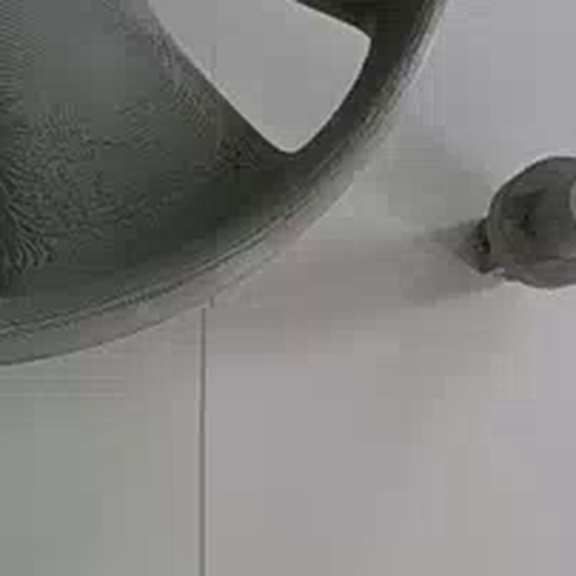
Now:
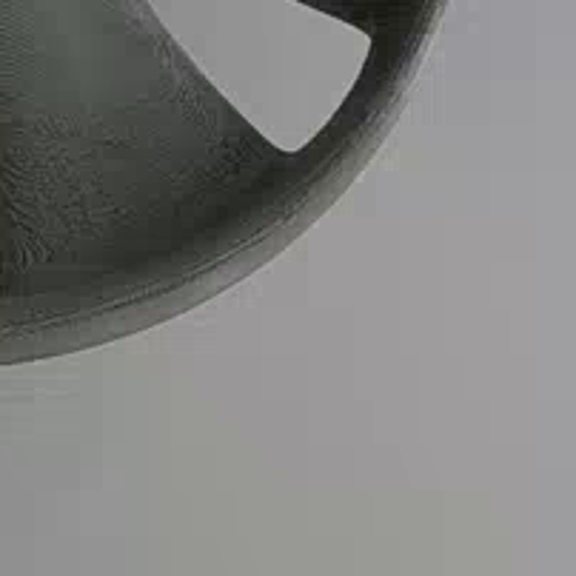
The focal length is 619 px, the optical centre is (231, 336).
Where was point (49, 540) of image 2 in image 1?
out of view
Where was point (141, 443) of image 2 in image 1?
out of view
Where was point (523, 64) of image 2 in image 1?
out of view
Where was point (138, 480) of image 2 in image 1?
out of view
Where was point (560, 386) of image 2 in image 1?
out of view
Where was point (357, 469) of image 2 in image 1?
out of view
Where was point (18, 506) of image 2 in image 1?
out of view
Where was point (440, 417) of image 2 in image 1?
out of view
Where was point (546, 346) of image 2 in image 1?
out of view
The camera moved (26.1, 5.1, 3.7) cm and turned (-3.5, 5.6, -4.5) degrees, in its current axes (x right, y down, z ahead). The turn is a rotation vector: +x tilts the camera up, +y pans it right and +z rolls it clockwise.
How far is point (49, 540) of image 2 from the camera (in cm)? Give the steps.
In image 1: out of view, so can't triangulate
Depth ≈ 38.4 cm
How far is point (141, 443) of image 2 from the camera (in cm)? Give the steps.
In image 1: out of view, so can't triangulate
Depth ≈ 38.7 cm
